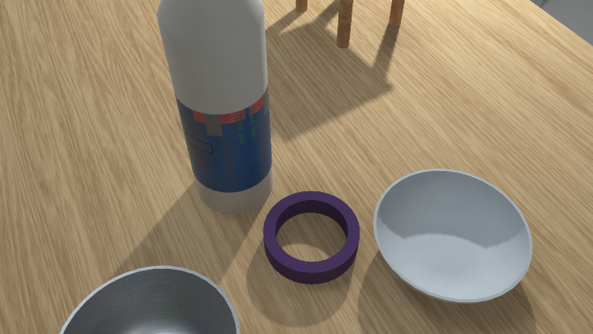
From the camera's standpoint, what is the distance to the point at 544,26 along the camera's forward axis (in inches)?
32.40

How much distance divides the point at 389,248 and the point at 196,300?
20.0 cm

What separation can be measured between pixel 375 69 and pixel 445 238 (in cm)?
29.0

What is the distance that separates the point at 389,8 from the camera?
33.55 inches

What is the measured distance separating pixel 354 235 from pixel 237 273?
0.415 feet

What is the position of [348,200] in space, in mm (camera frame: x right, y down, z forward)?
(60, 38, 605)

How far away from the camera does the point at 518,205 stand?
0.60 meters

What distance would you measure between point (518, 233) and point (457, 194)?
78 mm

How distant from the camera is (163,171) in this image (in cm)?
63.3

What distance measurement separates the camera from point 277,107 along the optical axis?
2.305ft

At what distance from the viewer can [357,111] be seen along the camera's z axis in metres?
0.70

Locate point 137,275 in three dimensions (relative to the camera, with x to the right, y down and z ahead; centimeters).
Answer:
(-14.6, 10.0, 49.6)

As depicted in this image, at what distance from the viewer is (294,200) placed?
0.58 m

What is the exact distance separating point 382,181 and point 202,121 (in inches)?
9.47

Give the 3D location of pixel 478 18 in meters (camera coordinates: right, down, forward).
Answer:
(0.291, -0.238, 0.837)

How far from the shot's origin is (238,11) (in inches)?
16.34

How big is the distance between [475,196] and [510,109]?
186 millimetres

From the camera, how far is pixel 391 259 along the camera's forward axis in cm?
53.4
